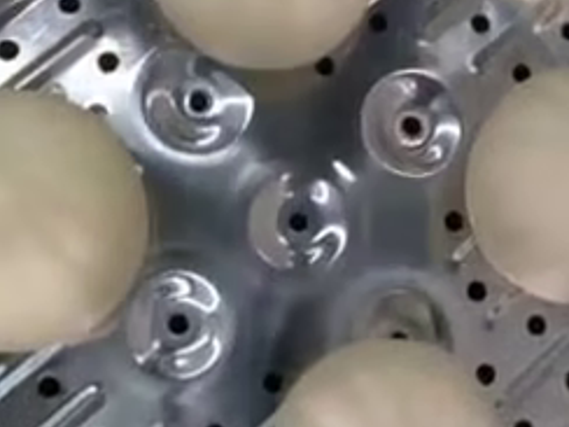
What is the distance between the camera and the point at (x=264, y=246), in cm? 25.6 centimetres.
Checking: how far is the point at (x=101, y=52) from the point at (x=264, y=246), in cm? 8.3 centimetres.
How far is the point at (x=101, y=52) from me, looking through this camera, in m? 0.265 metres.
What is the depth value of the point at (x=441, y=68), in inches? 10.5 inches.
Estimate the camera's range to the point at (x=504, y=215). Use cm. 23.9 centimetres.
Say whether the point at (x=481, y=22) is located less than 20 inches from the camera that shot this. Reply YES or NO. YES.
